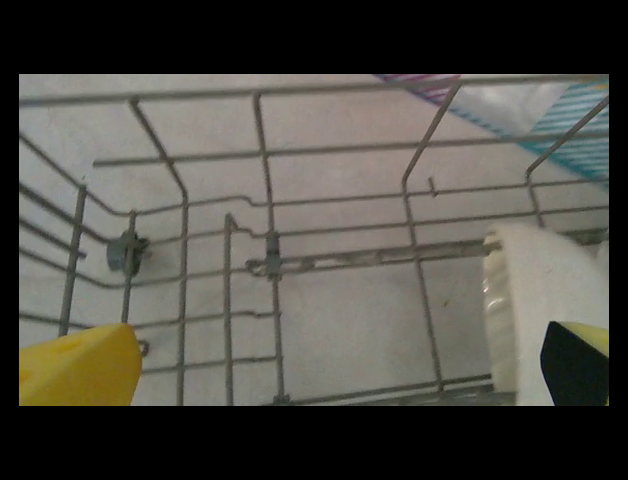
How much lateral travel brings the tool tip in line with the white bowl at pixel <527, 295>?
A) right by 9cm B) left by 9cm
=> A)
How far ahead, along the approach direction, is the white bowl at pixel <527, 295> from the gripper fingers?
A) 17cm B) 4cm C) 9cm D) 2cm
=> C)
